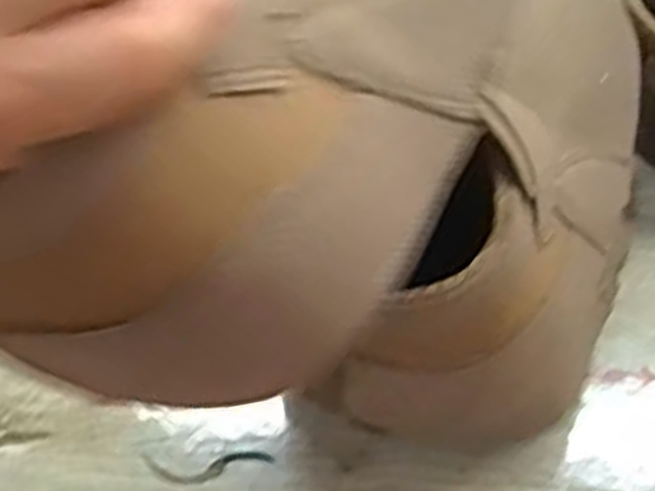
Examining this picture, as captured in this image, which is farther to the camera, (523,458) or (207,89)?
(523,458)

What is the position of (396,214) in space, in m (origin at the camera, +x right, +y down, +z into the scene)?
(0.019, -0.009, 0.287)

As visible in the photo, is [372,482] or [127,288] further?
[372,482]

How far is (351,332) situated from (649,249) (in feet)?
1.115

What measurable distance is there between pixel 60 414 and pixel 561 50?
1.019 feet

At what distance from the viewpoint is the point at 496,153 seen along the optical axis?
35.6 centimetres

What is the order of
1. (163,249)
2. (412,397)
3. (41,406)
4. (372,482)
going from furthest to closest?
(41,406) → (372,482) → (412,397) → (163,249)

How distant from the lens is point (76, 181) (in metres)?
0.222

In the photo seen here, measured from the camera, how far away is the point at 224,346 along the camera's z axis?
259 millimetres

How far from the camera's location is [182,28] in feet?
0.734

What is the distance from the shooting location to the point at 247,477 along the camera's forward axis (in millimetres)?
498

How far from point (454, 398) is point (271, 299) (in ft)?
0.538

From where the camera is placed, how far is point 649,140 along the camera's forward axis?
1.913ft

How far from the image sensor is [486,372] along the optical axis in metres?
0.388

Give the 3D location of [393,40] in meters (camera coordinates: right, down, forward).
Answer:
(0.020, -0.061, 0.310)

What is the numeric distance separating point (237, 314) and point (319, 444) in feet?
0.876

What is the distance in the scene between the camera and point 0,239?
0.223 metres

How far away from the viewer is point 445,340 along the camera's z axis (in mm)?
357

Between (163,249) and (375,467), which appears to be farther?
(375,467)

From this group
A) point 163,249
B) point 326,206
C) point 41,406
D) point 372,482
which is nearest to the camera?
point 163,249

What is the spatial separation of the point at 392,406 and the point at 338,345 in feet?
0.445

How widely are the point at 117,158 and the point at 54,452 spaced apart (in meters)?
0.333

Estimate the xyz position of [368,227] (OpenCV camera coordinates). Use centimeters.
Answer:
(1.1, -0.5, 27.8)
